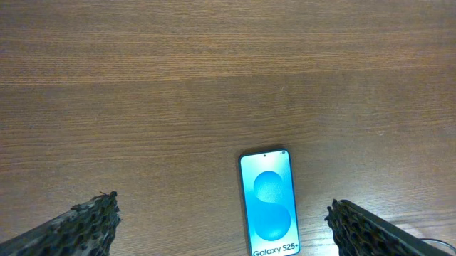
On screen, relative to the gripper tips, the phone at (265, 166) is higher.
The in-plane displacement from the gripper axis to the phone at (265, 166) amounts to 5.3 centimetres to the right and 12.1 centimetres down.
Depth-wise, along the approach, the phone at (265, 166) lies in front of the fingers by 20.0 centimetres.
